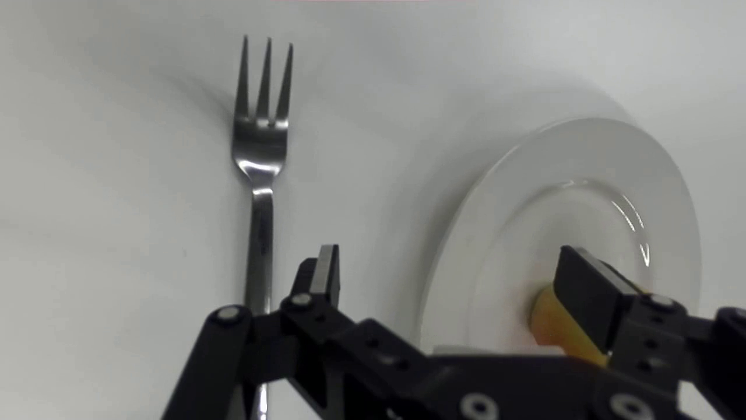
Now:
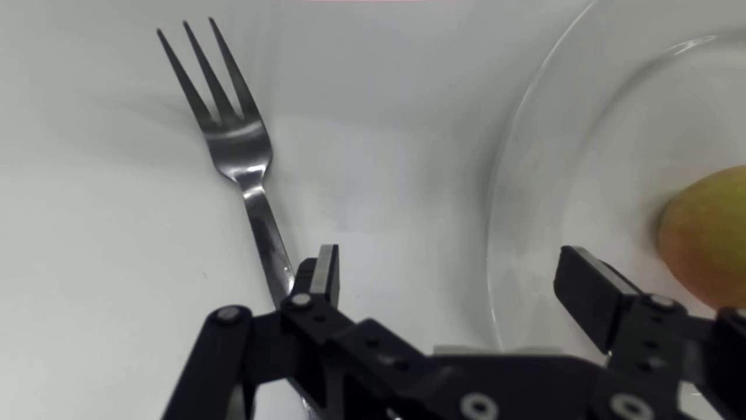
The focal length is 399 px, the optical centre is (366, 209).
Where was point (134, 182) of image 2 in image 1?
[155, 145]
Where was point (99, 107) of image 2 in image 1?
[150, 70]
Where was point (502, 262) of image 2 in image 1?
[430, 306]
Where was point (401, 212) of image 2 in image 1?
[368, 244]
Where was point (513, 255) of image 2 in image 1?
[438, 301]
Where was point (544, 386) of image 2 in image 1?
on the gripper
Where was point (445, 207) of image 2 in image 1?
[400, 251]
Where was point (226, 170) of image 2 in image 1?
[242, 163]
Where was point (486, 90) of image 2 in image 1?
[450, 173]
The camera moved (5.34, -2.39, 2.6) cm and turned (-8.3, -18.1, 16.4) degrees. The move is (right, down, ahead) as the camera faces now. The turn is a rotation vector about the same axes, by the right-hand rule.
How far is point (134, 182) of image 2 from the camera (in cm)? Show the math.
Match in image 1: (155, 145)
Lens distortion: small
With the camera's turn undone = (155, 145) rotated by (8.3, 18.1, -16.4) degrees = (277, 135)
Shift in x = 277 - 134 = 143 px
Pixels from centre = 277 - 366 = -89 px
Depth = (focal length × move right - pixels from centre × move ahead) / shift = (399 × 5.34 - (-89) × 2.6) / 143 = (2130.66 - (-231.4)) / 143 = 2362.06 / 143 = 16.5 cm
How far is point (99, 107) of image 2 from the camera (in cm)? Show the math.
Match in image 1: (150, 70)
Lens distortion: small
With the camera's turn undone = (150, 70) rotated by (8.3, 18.1, -16.4) degrees = (251, 70)
Shift in x = 251 - 99 = 152 px
Pixels from centre = 251 - 366 = -115 px
Depth = (focal length × move right - pixels from centre × move ahead) / shift = (399 × 5.34 - (-115) × 2.6) / 152 = (2130.66 - (-299)) / 152 = 2429.66 / 152 = 16.0 cm
